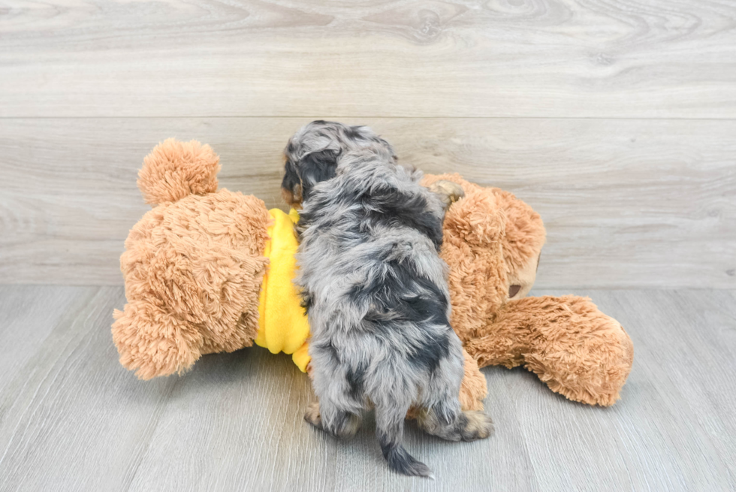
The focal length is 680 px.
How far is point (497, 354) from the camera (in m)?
0.680
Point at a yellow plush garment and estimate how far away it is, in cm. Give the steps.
Location: (282, 294)
Endpoints: (278, 209), (302, 371)
Apparent span = sqrt((302 - 278)**2 + (371 - 209)**2) = 164 px
Actual span ~ 15.5 cm
Distance = focal length * actual span / apparent span = 680 * 15.5 / 164 = 64.3 cm
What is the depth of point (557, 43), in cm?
71.2
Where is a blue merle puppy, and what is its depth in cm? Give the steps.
Location: (375, 290)
Endpoints: (336, 125), (417, 473)
Apparent span = sqrt((417 - 336)**2 + (473 - 125)**2) = 357 px
Actual span ~ 30.0 cm
Distance = focal length * actual span / apparent span = 680 * 30.0 / 357 = 57.1 cm
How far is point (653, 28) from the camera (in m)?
0.710
